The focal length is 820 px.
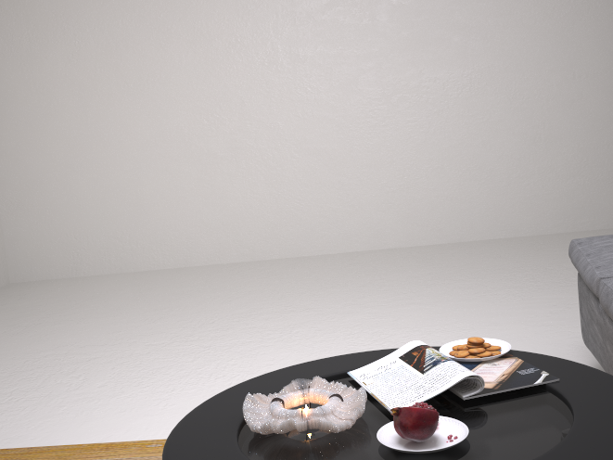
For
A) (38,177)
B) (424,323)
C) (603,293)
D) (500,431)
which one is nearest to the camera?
(500,431)

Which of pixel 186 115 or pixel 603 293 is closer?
pixel 603 293

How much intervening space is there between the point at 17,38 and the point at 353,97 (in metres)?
2.76

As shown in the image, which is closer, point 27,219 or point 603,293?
point 603,293

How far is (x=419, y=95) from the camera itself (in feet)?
20.4

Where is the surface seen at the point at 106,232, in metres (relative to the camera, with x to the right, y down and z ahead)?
(-1.63, 0.02, 6.66)

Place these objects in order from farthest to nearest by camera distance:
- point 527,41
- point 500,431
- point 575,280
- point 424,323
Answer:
1. point 527,41
2. point 575,280
3. point 424,323
4. point 500,431

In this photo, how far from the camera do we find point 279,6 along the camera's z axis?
20.5 feet

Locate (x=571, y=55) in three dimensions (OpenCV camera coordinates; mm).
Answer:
(1957, -1292, 6062)

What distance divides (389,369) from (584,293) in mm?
1300

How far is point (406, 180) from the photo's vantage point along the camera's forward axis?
633cm

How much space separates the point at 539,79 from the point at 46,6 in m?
3.88

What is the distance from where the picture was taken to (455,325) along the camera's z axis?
3.98 m

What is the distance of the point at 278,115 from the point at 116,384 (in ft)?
10.5

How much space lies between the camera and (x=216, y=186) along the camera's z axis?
6507mm

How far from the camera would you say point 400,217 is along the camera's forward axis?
20.9 ft

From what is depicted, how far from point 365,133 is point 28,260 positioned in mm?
2971

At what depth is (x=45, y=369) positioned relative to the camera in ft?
13.1

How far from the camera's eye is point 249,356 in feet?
12.6

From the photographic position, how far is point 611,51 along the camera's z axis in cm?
603

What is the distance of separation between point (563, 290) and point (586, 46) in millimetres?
2416

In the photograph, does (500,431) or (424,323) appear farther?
(424,323)

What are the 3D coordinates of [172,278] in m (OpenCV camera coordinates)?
(-1.01, 0.36, 6.16)
